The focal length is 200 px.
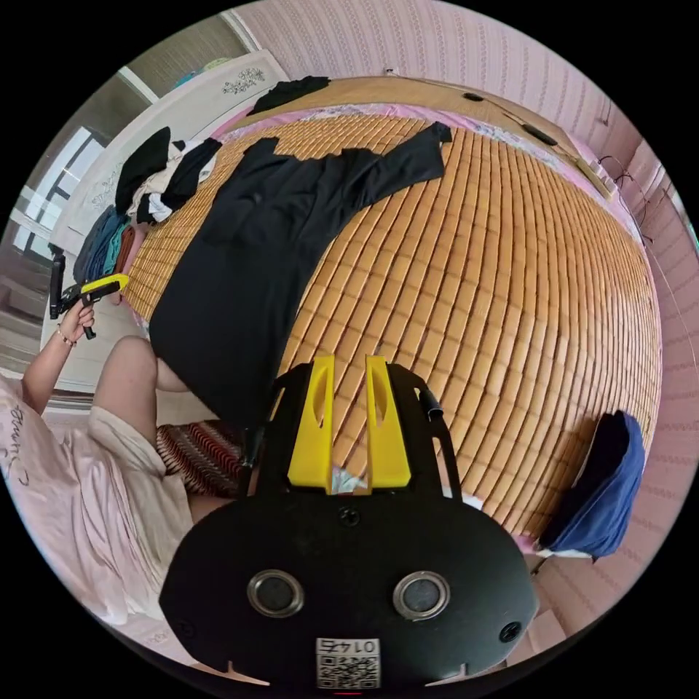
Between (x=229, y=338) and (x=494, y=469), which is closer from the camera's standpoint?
(x=494, y=469)

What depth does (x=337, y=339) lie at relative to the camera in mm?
217

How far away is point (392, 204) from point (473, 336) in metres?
0.21

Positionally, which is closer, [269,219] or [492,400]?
[492,400]

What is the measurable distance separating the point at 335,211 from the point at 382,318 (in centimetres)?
17.7

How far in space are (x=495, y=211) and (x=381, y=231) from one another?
0.18 metres

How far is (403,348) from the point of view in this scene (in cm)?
20.2

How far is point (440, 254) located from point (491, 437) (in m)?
0.21

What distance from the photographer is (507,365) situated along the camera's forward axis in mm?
177

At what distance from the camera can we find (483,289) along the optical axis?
0.20 metres

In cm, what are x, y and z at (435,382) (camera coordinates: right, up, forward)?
(8.4, -2.7, 18.9)

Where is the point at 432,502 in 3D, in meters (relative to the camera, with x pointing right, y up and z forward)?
(0.023, -0.041, 0.045)

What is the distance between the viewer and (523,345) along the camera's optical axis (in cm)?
17.6

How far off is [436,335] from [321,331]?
0.12 metres

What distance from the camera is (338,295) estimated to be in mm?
225

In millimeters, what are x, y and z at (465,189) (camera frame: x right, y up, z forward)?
(182, 260, 225)

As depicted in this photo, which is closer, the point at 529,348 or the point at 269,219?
the point at 529,348

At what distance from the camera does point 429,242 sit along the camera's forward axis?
0.22 meters

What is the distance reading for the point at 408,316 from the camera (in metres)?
0.21

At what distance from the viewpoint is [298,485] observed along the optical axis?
0.185 feet

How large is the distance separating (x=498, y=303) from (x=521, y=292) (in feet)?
0.14
